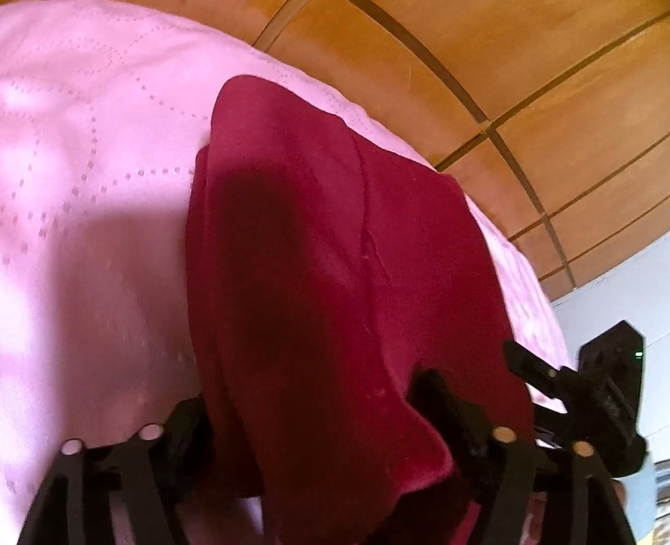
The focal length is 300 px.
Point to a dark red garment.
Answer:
[326, 288]

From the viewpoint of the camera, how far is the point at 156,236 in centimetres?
11.2

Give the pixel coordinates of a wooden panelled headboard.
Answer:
(499, 56)

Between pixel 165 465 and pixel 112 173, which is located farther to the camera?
pixel 112 173

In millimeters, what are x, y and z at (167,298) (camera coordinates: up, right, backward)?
(-9, -64, -103)

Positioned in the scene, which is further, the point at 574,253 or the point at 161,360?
the point at 574,253

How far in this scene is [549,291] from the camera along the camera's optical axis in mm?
1053

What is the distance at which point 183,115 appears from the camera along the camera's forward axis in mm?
159

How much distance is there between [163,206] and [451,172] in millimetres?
564

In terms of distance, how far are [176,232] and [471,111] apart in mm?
517

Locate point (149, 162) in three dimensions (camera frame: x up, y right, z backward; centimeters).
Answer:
(5.8, -9.3, -12.6)

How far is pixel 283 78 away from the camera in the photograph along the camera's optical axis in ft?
0.88

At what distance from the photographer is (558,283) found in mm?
990

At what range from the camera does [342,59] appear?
0.36m

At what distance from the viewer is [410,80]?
0.39 meters

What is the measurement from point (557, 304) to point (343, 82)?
130.5 centimetres

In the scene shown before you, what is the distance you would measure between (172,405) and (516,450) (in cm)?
10.7

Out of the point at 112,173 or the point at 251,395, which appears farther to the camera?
the point at 112,173

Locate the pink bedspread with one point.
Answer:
[56,214]

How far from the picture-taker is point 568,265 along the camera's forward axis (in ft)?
2.88
